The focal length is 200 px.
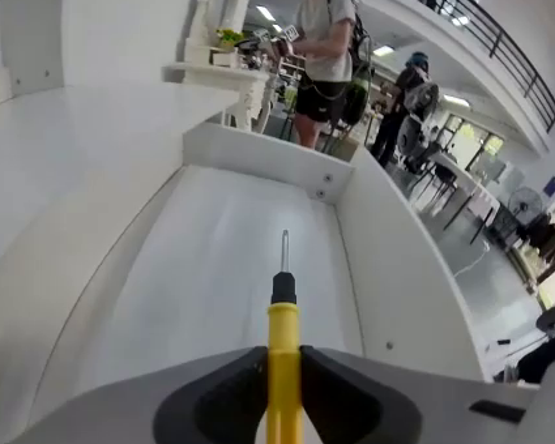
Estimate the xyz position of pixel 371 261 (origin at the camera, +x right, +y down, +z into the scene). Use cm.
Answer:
(10.4, 4.2, 20.1)

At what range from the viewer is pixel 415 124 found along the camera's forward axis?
6.734 ft

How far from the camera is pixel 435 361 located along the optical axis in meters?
0.089

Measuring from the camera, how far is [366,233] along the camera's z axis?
229 mm

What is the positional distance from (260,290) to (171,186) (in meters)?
0.197

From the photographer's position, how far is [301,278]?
0.195 m

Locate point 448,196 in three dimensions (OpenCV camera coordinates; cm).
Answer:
(303.6, -55.6, 288.0)

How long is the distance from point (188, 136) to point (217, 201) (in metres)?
0.134

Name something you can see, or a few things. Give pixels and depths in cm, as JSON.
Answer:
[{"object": "bare drawer floor", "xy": [199, 274], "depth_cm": 16.3}]

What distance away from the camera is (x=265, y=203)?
27.3 cm

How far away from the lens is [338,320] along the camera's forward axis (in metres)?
0.174

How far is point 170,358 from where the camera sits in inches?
4.14

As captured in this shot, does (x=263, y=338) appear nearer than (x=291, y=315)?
No

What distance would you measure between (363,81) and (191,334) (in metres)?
1.501

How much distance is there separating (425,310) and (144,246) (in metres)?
0.248

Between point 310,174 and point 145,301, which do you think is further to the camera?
point 310,174

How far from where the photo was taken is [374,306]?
0.172 m

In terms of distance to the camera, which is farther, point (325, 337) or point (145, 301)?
point (325, 337)
